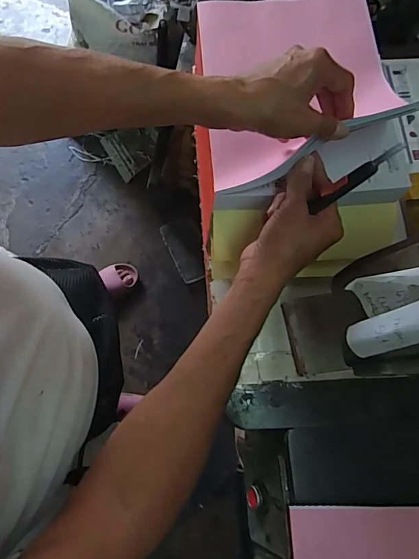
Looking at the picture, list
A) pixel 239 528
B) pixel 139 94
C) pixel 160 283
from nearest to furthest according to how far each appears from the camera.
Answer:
pixel 139 94 < pixel 239 528 < pixel 160 283

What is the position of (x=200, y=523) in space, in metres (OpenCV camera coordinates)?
(-0.033, 0.745, 1.272)

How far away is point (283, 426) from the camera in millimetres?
533

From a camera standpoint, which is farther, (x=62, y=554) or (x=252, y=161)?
(x=252, y=161)

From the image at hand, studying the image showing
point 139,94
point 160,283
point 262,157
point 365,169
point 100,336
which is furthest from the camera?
point 160,283

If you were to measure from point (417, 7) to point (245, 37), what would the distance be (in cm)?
47.5

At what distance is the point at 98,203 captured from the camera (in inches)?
62.21

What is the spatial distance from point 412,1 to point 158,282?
1.07 m

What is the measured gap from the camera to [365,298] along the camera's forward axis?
0.38m

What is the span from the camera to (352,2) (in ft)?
1.70

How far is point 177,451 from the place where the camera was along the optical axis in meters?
0.33

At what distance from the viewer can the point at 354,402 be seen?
1.815 ft

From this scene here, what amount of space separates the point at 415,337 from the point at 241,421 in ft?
0.92

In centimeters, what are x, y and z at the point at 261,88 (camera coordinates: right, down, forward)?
(4.2, -15.9, 33.7)

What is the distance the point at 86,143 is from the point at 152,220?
0.47 m

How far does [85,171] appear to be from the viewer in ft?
5.37

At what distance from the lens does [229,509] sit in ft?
4.17

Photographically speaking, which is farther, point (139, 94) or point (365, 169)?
point (365, 169)

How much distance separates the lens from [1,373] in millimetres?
274

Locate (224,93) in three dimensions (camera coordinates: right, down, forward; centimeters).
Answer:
(1.2, -15.4, 33.2)

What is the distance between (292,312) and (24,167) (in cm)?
147.6

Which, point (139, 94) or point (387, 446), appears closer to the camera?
point (139, 94)

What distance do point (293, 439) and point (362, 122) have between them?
0.38 metres
